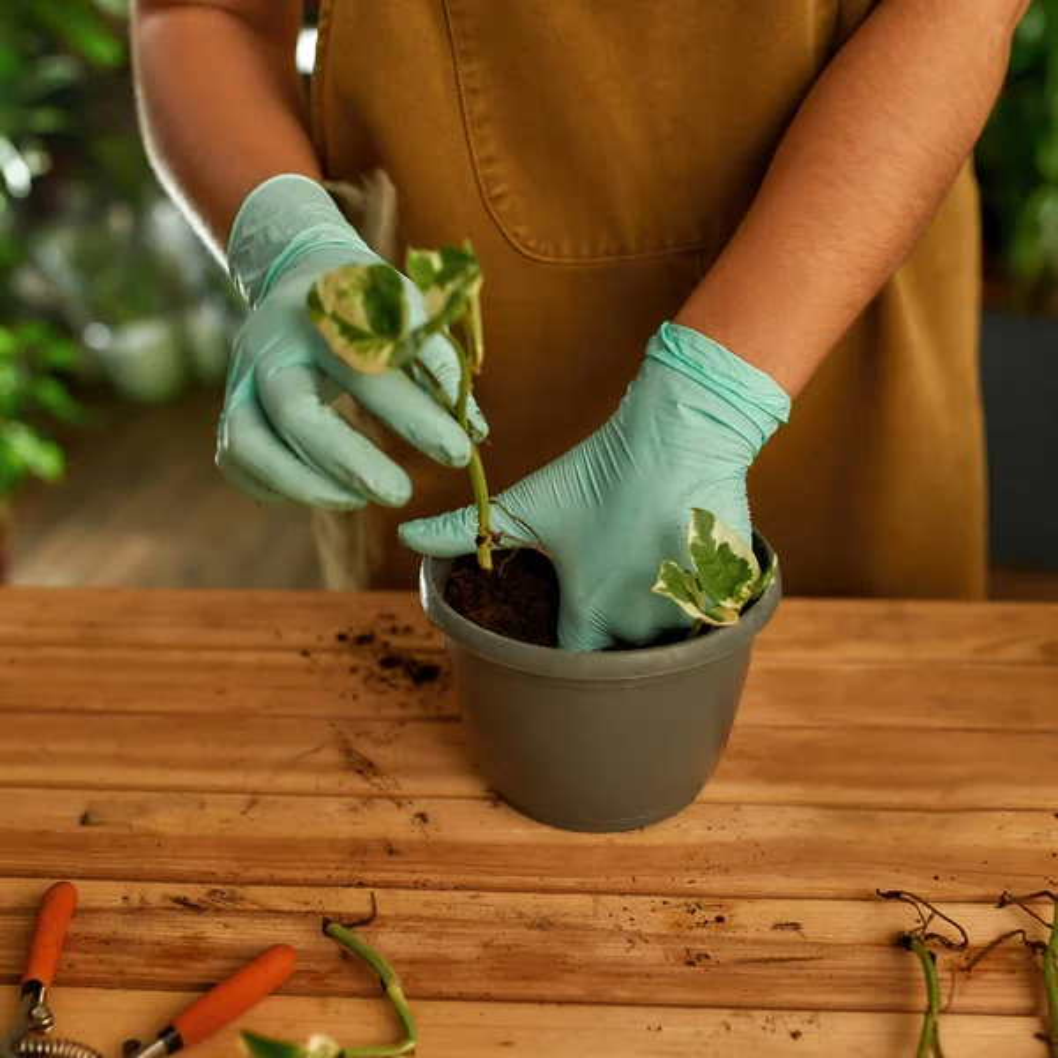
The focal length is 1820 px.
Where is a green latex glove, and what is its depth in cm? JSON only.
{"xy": [637, 489], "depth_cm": 84.6}
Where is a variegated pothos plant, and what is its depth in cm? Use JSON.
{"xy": [399, 342], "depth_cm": 71.5}
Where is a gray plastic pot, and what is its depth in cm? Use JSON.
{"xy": [596, 716], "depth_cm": 80.7}
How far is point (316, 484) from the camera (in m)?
0.819
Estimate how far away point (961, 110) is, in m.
0.882
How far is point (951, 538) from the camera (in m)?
1.089
